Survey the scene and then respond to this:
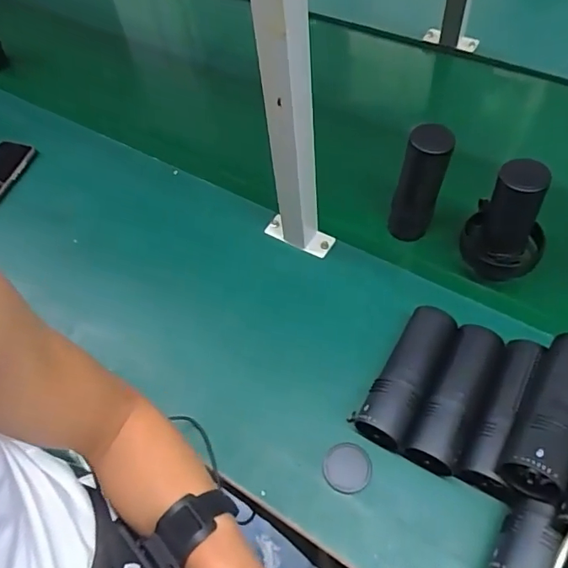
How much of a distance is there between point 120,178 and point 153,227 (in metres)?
0.132

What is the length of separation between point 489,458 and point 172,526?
0.307m

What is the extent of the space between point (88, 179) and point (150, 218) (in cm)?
15.9

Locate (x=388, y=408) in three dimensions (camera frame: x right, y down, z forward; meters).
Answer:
(0.110, 0.132, 0.528)

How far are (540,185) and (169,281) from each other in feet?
1.650

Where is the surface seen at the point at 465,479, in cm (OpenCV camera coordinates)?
(19.2, 20.7, 52.8)

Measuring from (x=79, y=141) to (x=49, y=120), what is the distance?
97 mm

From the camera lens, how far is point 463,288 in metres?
0.688

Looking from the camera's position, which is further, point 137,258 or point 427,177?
point 137,258

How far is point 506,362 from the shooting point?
54.5 cm

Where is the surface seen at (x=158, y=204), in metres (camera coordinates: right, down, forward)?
(-0.201, -0.127, 0.797)

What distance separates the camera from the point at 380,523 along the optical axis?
0.509 m

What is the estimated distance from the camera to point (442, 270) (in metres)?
0.703

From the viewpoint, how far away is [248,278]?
73.1 cm

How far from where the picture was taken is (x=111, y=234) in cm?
77.7

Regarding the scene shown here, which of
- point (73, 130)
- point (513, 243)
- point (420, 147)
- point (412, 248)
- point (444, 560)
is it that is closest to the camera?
point (444, 560)

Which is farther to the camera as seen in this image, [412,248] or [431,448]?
[412,248]

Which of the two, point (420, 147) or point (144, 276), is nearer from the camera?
point (420, 147)

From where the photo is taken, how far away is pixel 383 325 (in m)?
0.646

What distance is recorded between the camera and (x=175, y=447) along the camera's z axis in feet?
1.372

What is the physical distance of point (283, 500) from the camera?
0.533 metres

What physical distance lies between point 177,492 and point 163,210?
1.631ft

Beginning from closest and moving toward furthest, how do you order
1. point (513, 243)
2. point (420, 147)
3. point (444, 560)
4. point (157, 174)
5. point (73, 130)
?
point (444, 560), point (420, 147), point (513, 243), point (157, 174), point (73, 130)
